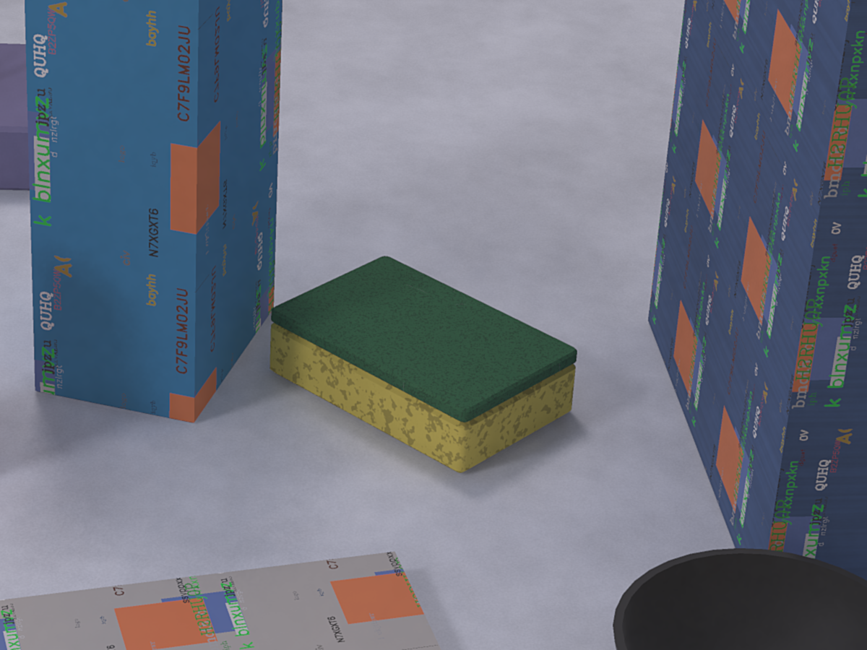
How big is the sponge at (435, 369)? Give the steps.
Physical span ≈ 11.1 cm
Edge pixels: (293, 298), (545, 424)
Apparent span = √((545 - 293)² + (424 - 298)²) = 282 px
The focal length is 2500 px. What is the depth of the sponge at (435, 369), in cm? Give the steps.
Depth = focal length × physical span / apparent span = 2500 × 11.1 / 282 = 98.4 cm
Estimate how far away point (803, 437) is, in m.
0.83
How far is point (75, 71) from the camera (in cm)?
88.8
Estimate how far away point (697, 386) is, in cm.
95.0
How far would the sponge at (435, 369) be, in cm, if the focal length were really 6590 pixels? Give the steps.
Depth = focal length × physical span / apparent span = 6590 × 11.1 / 282 = 259.4 cm
